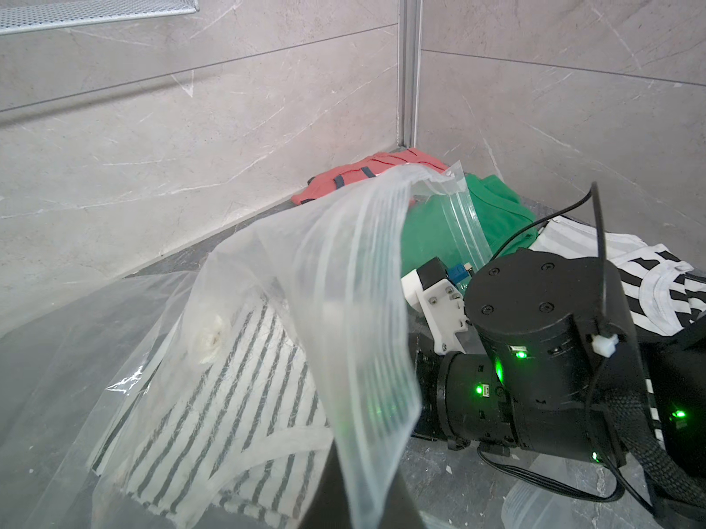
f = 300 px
how far away is the surface at x=637, y=149 from the camera in this shot
Answer in a sentence.
Answer:
The depth is 17.3 inches.
what depth is the surface at x=14, y=313 at
Tell me briefly.
Answer:
About 16.9 inches.
Tell me the distance from the viewpoint to the surface at x=322, y=495. Answer in a sentence.
Answer:
The depth is 2.4 inches.
Is the camera more than 40 inches away from the surface at x=163, y=216? Answer yes or no.
Answer:
no
Looking at this photo, what's the depth of the surface at x=332, y=480? Tell me briefly.
Answer:
Looks like 2.6 inches.
what is distance of the surface at x=215, y=150 to the camera
Answer in a sentence.
Answer:
Its depth is about 19.7 inches.
Looking at this photo, what's the depth of the surface at x=520, y=78? Answer in a sentence.
Answer:
It's roughly 20.3 inches from the lens.
